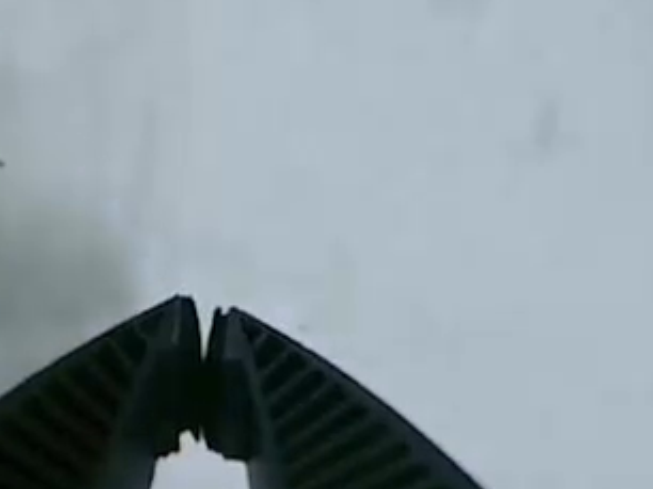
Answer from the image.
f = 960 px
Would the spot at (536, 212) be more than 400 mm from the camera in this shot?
No
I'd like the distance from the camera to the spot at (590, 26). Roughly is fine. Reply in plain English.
Looking through the camera, the spot at (590, 26) is about 174 mm away.
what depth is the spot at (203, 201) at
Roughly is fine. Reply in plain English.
The spot at (203, 201) appears at a camera distance of 144 mm.
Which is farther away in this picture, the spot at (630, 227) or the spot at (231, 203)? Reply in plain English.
Measured from the camera, the farther of the spot at (630, 227) and the spot at (231, 203) is the spot at (630, 227).
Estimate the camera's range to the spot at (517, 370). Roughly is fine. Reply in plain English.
The z-distance from the camera to the spot at (517, 370) is 173 mm.
